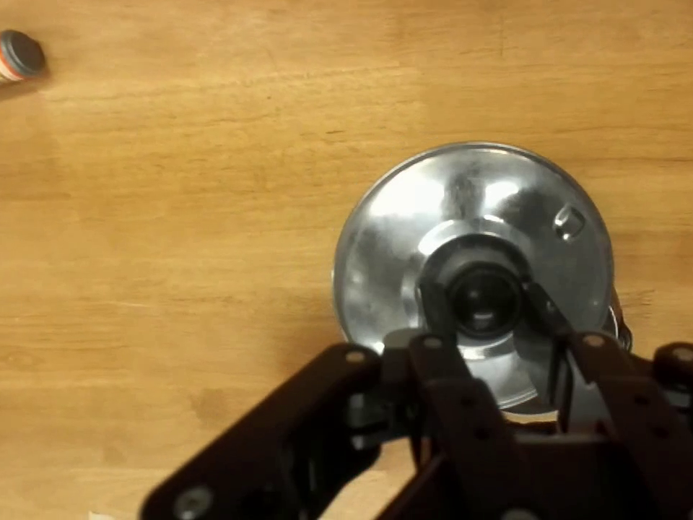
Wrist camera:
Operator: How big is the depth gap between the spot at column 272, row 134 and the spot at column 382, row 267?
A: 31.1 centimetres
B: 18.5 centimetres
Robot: B
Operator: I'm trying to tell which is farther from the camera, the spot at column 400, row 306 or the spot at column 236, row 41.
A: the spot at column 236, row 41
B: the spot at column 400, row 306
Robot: A
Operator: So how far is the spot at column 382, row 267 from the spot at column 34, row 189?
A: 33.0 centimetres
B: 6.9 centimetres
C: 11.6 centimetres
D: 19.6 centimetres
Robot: A
